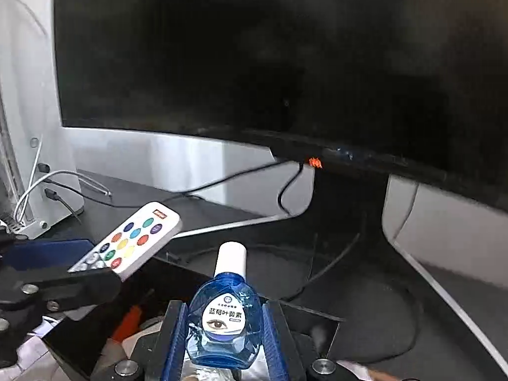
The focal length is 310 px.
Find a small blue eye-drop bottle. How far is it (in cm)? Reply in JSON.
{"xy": [224, 313], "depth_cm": 11.1}
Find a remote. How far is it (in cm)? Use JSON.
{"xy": [150, 228], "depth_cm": 17.0}
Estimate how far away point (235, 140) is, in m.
0.208
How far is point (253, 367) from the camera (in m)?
0.193
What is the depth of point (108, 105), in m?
0.260
